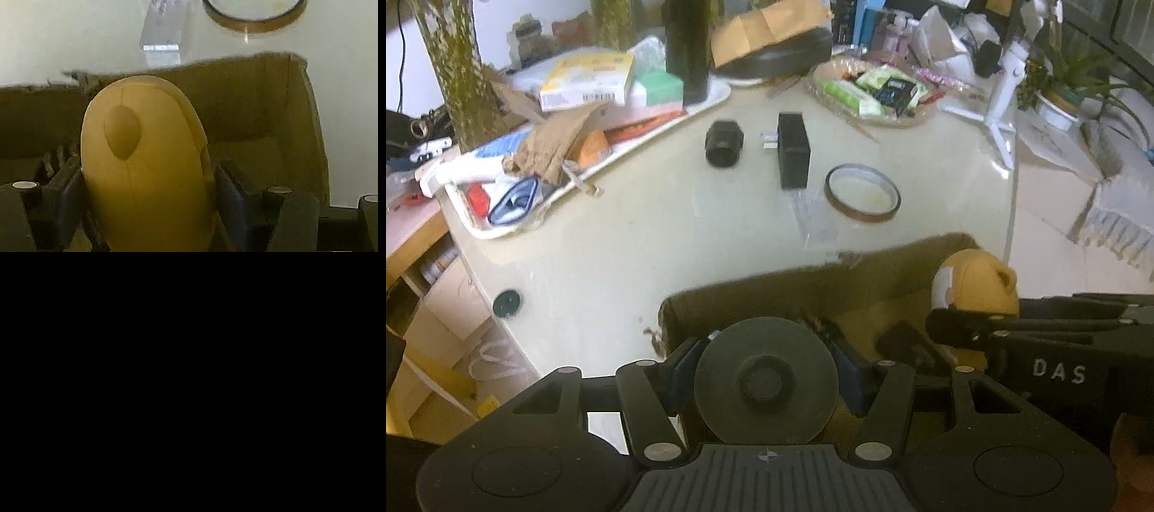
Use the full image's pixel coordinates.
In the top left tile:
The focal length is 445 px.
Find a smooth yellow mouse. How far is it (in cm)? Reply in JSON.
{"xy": [150, 185], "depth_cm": 11.3}
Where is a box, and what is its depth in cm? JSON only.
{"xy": [307, 126], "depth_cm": 18.4}
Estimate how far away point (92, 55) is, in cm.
34.5
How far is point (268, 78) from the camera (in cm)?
21.8
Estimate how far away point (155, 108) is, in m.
0.123
